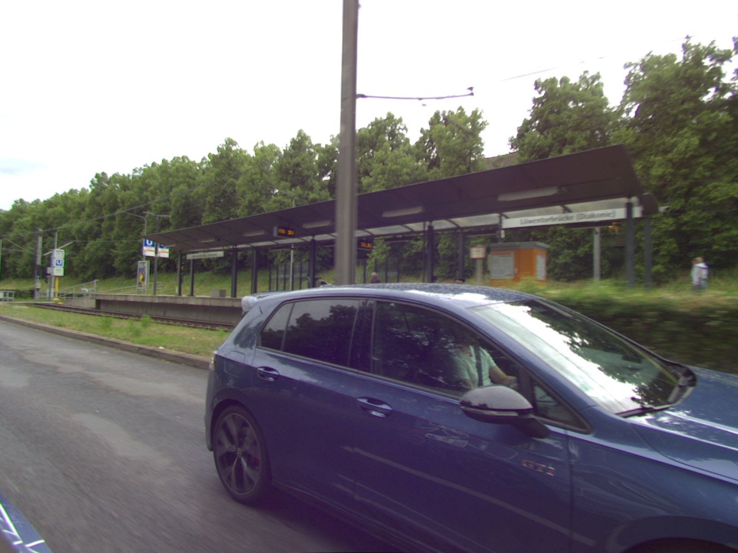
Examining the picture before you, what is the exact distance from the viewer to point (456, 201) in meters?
13.7

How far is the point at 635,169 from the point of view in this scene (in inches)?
412

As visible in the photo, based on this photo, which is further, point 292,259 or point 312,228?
point 292,259

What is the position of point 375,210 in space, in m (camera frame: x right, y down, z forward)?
(0.22, -2.16, 15.38)

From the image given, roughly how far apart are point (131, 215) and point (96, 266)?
10146 mm

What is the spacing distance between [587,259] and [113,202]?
232 feet

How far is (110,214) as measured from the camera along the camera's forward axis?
7482 centimetres

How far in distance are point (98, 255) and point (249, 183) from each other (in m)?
35.6

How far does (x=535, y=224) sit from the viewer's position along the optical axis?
47.5 ft

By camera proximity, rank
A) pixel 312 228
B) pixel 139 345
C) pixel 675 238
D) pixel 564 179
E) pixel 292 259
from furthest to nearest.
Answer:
pixel 292 259, pixel 675 238, pixel 312 228, pixel 564 179, pixel 139 345

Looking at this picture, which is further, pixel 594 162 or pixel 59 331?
pixel 59 331

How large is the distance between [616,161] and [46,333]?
16.4m

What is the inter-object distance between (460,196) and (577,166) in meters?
3.23

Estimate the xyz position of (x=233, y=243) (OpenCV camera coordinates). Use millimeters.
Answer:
(-6783, -1622, 22892)

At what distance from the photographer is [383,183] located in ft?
136

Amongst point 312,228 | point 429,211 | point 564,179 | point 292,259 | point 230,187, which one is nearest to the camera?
point 564,179

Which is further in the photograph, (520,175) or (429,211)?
(429,211)

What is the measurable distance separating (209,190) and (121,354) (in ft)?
167

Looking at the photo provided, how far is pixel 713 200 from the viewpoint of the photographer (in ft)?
93.5

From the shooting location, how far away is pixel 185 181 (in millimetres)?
63922

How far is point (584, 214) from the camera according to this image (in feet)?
44.6

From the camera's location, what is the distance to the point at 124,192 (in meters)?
75.9

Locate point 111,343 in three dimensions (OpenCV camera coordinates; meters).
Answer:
(-6.02, 1.52, 10.69)
